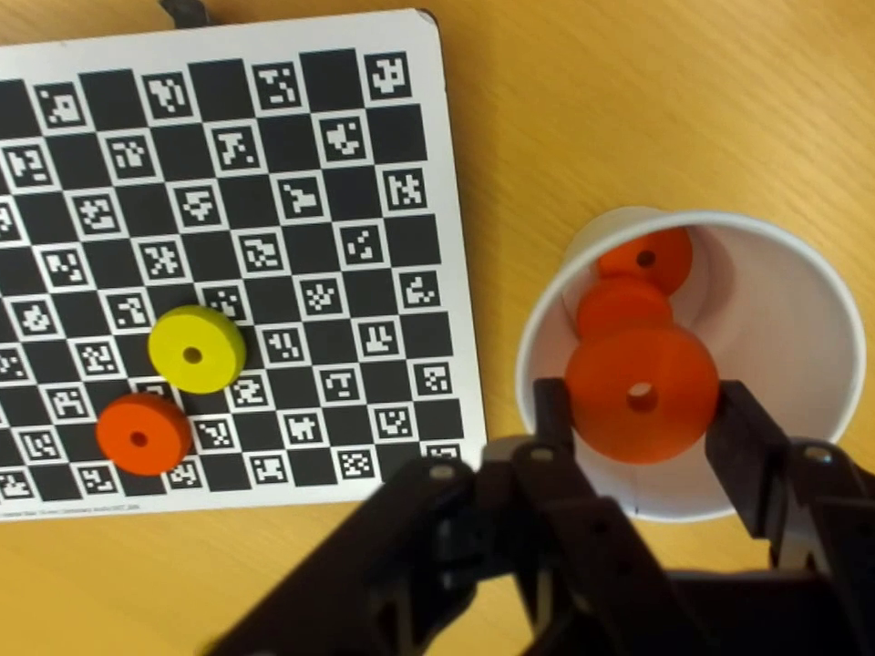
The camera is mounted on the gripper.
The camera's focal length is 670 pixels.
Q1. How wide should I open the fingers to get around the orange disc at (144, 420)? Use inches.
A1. Just about 1.5 inches.

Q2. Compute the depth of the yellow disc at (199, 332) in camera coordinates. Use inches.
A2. Depth: 10.4 inches.

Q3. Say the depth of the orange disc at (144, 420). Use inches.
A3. Estimated at 11.1 inches.

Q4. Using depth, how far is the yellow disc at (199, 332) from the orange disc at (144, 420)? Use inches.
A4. Roughly 2.0 inches.

